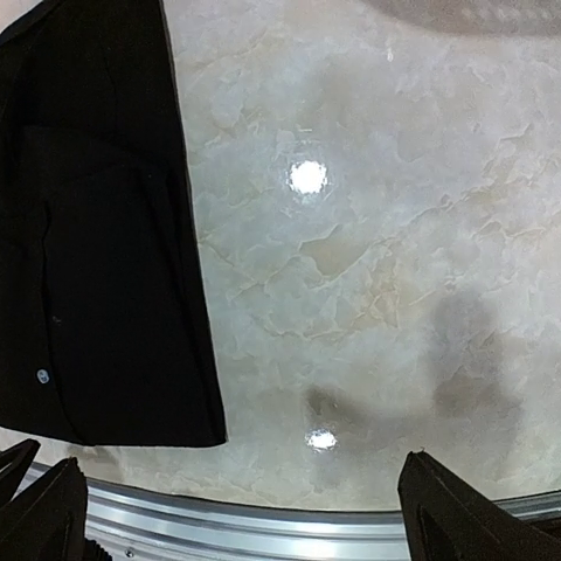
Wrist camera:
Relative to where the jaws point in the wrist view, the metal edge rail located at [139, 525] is 26.5 centimetres down.
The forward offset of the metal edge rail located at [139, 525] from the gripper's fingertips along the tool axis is 13.6 centimetres.
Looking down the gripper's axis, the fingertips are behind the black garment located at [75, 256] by 20.4 centimetres.
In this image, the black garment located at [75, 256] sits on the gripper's left.
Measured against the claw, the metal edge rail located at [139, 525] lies left.
